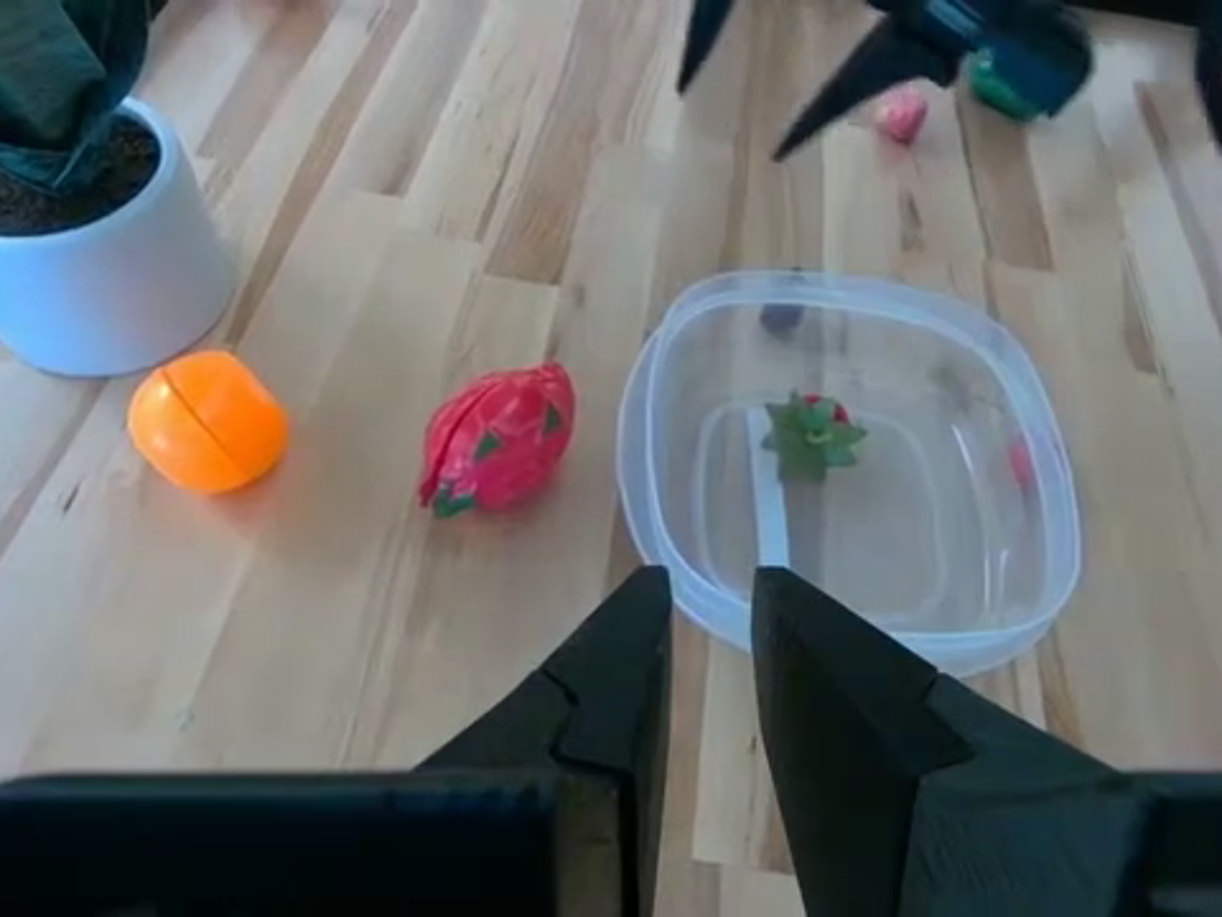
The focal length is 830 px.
the red dragon fruit seen at 500,429 span across (inches) ... 2.1
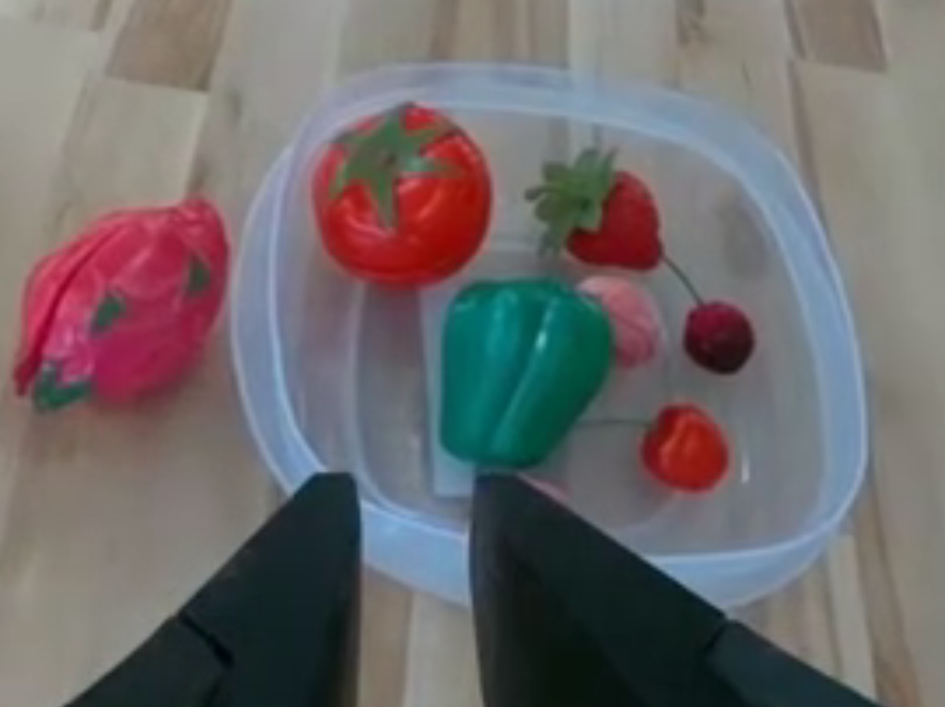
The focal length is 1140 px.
the tomato seen at 404,183 span across (inches) ... 2.1
